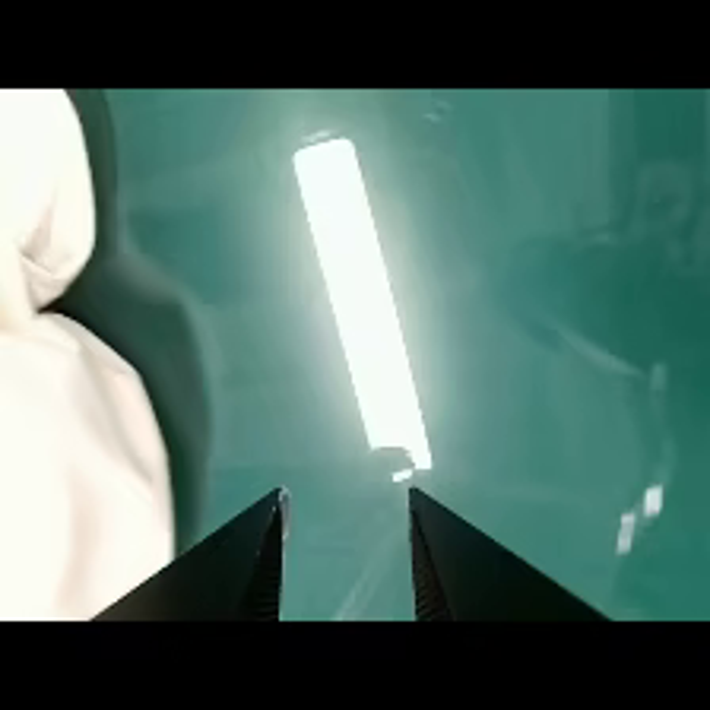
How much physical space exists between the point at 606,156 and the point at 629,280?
0.125 feet

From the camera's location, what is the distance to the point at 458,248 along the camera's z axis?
0.793 ft

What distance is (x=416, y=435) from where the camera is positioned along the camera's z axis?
0.888ft

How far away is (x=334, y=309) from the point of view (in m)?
0.27

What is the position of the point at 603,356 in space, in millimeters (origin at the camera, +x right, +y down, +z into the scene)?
(96, -12, 237)

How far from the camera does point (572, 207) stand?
225 mm

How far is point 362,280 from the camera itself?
0.845 ft

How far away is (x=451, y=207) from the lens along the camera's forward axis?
0.24m

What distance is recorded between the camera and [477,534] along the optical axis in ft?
0.45

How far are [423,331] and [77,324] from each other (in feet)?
0.47

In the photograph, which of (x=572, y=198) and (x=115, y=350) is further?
(x=115, y=350)

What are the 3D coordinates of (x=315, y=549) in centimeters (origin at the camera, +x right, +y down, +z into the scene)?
(0.3, 6.6, 30.6)

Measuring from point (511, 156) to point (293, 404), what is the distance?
0.12m

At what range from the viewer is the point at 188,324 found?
291 mm

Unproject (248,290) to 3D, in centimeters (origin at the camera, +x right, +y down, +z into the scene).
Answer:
(-2.2, -4.0, 27.4)

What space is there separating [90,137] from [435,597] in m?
0.22

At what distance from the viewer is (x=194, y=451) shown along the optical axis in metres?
0.31

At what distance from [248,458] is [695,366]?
6.56 inches

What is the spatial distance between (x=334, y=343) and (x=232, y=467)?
0.07m
